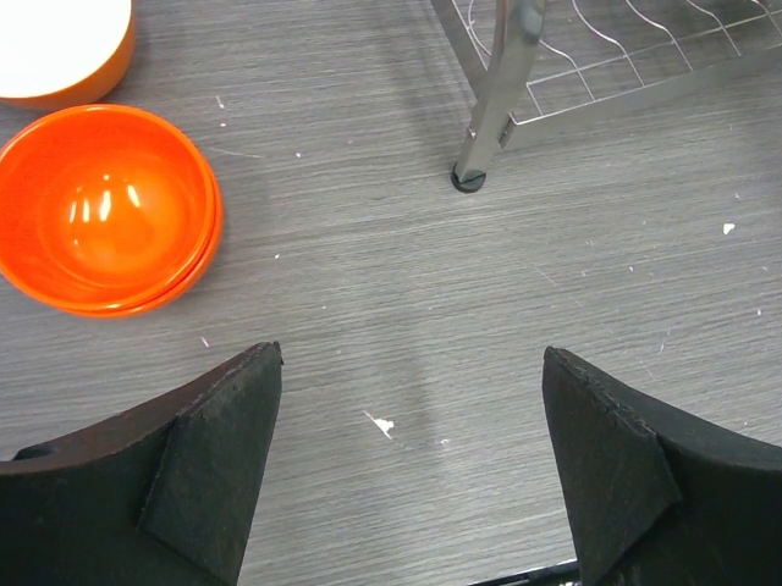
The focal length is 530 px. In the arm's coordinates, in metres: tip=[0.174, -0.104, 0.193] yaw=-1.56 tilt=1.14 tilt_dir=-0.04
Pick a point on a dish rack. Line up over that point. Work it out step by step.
Dish rack: pixel (572, 61)
Where the gripper would land: (383, 402)
Offset right in the image ≈ 0.136 m
Offset up in the image ≈ 0.252 m
Image right, in the arm's axes = (cos(yaw), sin(yaw)) = (cos(-1.56), sin(-1.56)) = (0.011, -1.000)
Image up, in the arm's axes = (-sin(yaw), cos(yaw)) = (1.000, 0.011)
Move = offset right × image right + offset up × image up = 0.136 × (0.011, -1.000) + 0.252 × (1.000, 0.011) = (0.253, -0.133) m
Goal = tip + move = (0.174, -0.104) + (0.253, -0.133) = (0.427, -0.237) m
Length of the move = √(0.253² + (-0.133)²) = 0.286 m
Lined up before moving (within 0.02 m)? 0.286 ≥ 0.02, so no
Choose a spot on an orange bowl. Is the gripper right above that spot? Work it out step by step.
Orange bowl: pixel (97, 210)
Where the gripper would land: (383, 402)
Offset right in the image ≈ -0.163 m
Offset up in the image ≈ 0.100 m
Image right, in the arm's axes = (cos(yaw), sin(yaw)) = (cos(-1.56), sin(-1.56)) = (0.011, -1.000)
Image up, in the arm's axes = (-sin(yaw), cos(yaw)) = (1.000, 0.011)
Move = offset right × image right + offset up × image up = -0.163 × (0.011, -1.000) + 0.100 × (1.000, 0.011) = (0.098, 0.164) m
Goal = tip + move = (0.174, -0.104) + (0.098, 0.164) = (0.272, 0.060) m
Length of the move = √(0.098² + 0.164²) = 0.191 m
Lined up (within 0.02 m)? 0.191 ≥ 0.02, so no
